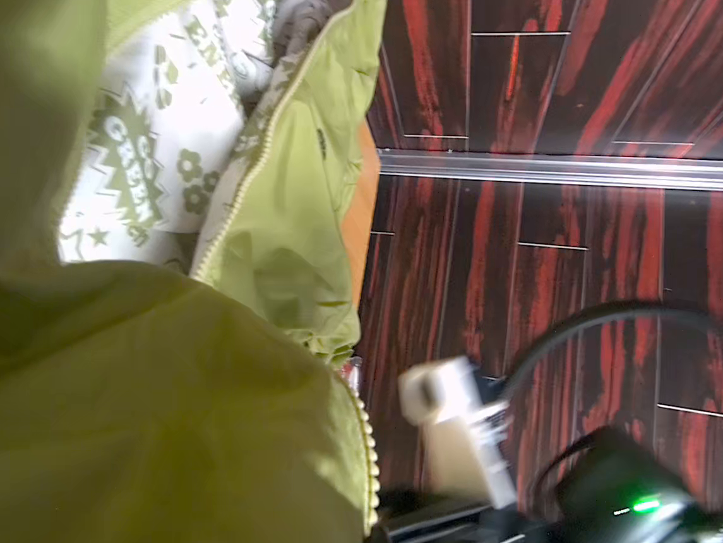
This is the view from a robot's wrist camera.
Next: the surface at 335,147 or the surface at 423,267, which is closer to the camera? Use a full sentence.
In the depth comparison of the surface at 335,147 and the surface at 423,267, the closer one is the surface at 335,147.

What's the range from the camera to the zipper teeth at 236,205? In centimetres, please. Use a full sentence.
From the lens, the zipper teeth at 236,205 is about 24.0 cm away.

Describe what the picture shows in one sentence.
A green jacket with a white patterned lining lies beside a dark and red wood-look floor crossed by a metal strip, with blurry gripper hardware and a black cable at the lower right.

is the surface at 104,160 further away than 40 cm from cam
no

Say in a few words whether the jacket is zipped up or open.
open, unzipped

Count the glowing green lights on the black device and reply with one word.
One

